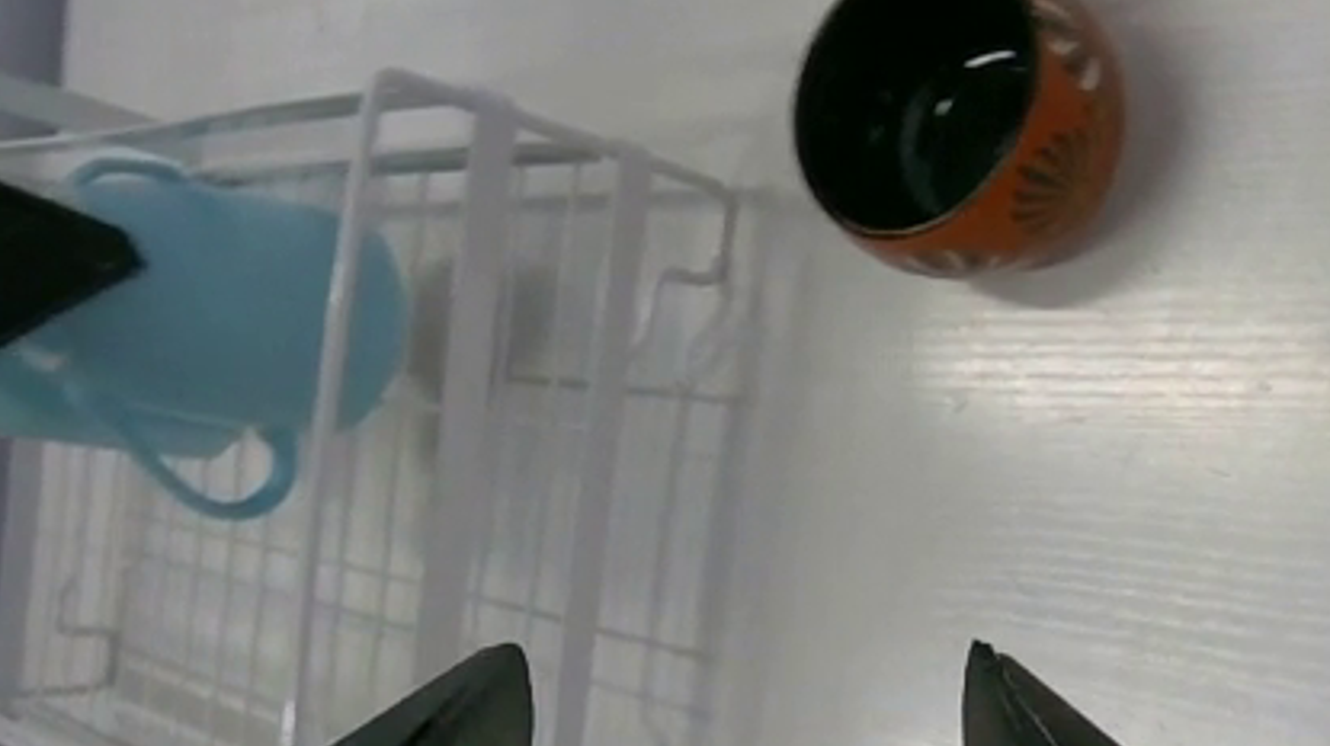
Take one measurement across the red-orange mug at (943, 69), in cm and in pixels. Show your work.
Actual size ≈ 7.9 cm
Opposite edges: (795, 119), (1093, 20)
Apparent size = √((1093 − 795)² + (119 − 20)²) = 314 px
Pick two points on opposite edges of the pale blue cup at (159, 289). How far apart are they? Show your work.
Actual size ≈ 9.2 cm
Opposite edges: (104, 443), (198, 185)
Apparent size = √((198 − 104)² + (443 − 185)²) = 275 px
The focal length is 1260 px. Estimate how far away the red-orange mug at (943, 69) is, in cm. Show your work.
Depth = focal length × actual size ÷ apparent size = 1260 × 7.9 ÷ 314 = 31.7 cm
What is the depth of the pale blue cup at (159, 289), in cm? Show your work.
Depth = focal length × actual size ÷ apparent size = 1260 × 9.2 ÷ 275 = 42.2 cm
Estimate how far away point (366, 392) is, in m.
0.448
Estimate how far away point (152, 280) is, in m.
0.386
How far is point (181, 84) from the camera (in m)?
0.642
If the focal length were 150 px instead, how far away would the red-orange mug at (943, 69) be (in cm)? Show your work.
Depth = focal length × actual size ÷ apparent size = 150 × 7.9 ÷ 314 = 3.8 cm
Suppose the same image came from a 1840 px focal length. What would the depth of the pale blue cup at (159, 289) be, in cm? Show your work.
Depth = focal length × actual size ÷ apparent size = 1840 × 9.2 ÷ 275 = 61.6 cm
